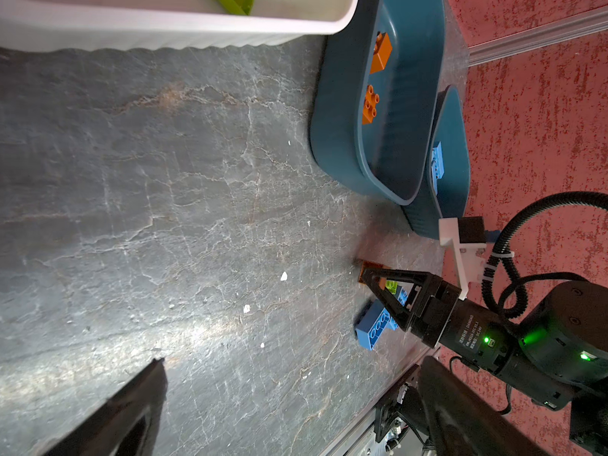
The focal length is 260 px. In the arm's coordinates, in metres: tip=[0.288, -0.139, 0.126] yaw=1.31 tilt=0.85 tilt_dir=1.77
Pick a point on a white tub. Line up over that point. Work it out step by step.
White tub: at (15, 24)
Going straight down, the gripper lands at: (167, 290)
Offset right in the picture ~ -0.060 m
Offset up in the picture ~ 0.107 m
Picture right, in the arm's axes = (cos(yaw), sin(yaw)) = (cos(1.31), sin(1.31)) = (0.258, 0.966)
Picture up, in the arm's axes = (-sin(yaw), cos(yaw)) = (-0.966, 0.258)
Move = offset right * picture right + offset up * picture up = -0.060 * (0.258, 0.966) + 0.107 * (-0.966, 0.258) = (-0.119, -0.030) m
Goal = tip + move = (0.288, -0.139) + (-0.119, -0.030) = (0.169, -0.169) m
Distance to move = sqrt((-0.119)**2 + (-0.030)**2) = 0.123 m
Already lined up (within 0.02 m)? 0.123 >= 0.02, so no
